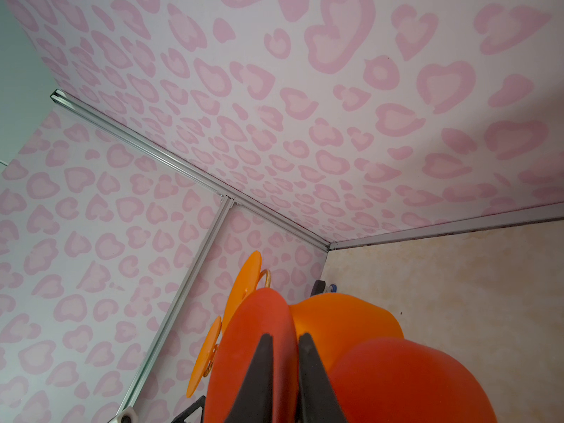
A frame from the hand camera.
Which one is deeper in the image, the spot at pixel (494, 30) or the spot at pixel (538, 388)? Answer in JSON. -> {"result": "spot at pixel (538, 388)"}
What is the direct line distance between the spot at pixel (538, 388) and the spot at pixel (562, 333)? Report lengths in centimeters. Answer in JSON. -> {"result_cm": 6.3}
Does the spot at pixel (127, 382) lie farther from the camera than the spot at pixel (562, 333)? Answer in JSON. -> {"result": true}
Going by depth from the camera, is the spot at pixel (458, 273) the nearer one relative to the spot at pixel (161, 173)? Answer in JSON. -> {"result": true}
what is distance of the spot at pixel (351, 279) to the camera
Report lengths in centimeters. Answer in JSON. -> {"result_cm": 64.8}
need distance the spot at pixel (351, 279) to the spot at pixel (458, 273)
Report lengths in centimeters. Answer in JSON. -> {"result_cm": 28.4}
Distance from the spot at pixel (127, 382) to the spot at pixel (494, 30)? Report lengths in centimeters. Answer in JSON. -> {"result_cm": 95.2}
